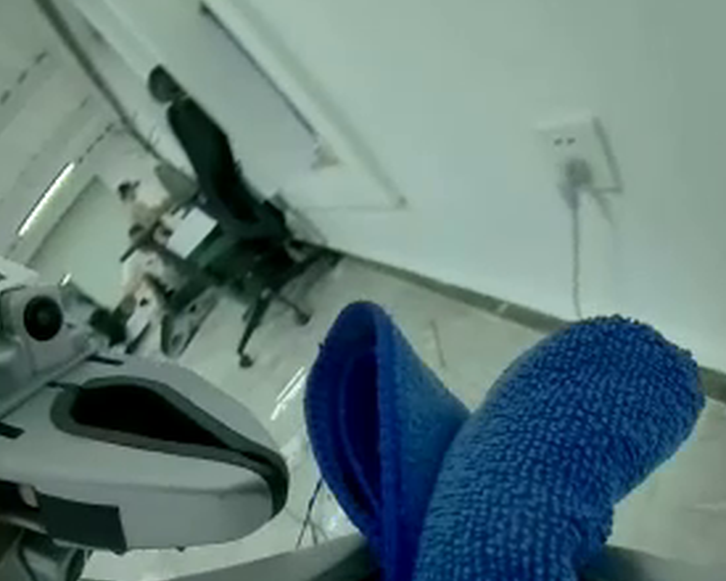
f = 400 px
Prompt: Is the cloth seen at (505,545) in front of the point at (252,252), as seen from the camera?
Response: Yes.

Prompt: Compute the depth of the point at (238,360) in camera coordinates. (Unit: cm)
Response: 191.9 cm.

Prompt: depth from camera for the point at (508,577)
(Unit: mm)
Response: 51 mm.

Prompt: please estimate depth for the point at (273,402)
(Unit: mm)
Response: 1471 mm.

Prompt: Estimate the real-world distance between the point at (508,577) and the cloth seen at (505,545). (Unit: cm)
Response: 0.5 cm.

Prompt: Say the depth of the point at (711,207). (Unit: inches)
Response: 11.4 in.

